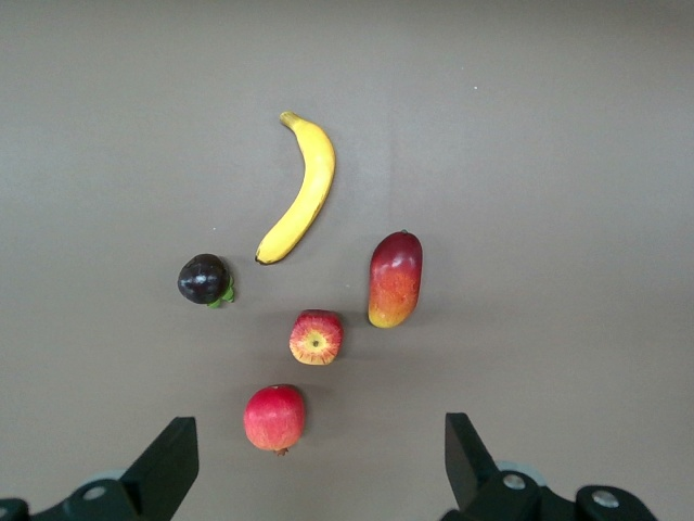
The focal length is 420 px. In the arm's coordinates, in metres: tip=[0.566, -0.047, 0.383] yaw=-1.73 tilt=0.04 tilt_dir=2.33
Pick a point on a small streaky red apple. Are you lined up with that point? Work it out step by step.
Small streaky red apple: at (317, 335)
Spot straight below the gripper: (349, 277)
Offset right in the image ≈ -0.038 m
Offset up in the image ≈ -0.060 m
Image right, in the arm's axes = (cos(yaw), sin(yaw)) = (cos(-1.73), sin(-1.73)) = (-0.159, -0.987)
Image up, in the arm's axes = (-sin(yaw), cos(yaw)) = (0.987, -0.159)
Move = offset right × image right + offset up × image up = -0.038 × (-0.159, -0.987) + (-0.060) × (0.987, -0.159) = (-0.053, 0.047) m
Target = tip + move = (0.566, -0.047) + (-0.053, 0.047) = (0.513, 0.000) m
Length of the move = √((-0.053)² + 0.047²) = 0.071 m
Lined up (within 0.02 m)? 0.071 ≥ 0.02, so no
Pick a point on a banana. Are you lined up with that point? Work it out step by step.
Banana: at (317, 149)
Spot straight below the gripper: (349, 277)
Offset right in the image ≈ -0.036 m
Offset up in the image ≈ 0.160 m
Image right, in the arm's axes = (cos(yaw), sin(yaw)) = (cos(-1.73), sin(-1.73)) = (-0.159, -0.987)
Image up, in the arm's axes = (-sin(yaw), cos(yaw)) = (0.987, -0.159)
Move = offset right × image right + offset up × image up = -0.036 × (-0.159, -0.987) + 0.160 × (0.987, -0.159) = (0.164, 0.010) m
Target = tip + move = (0.566, -0.047) + (0.164, 0.010) = (0.730, -0.037) m
Length of the move = √(0.164² + 0.010²) = 0.164 m
Lined up (within 0.02 m)? 0.164 ≥ 0.02, so no
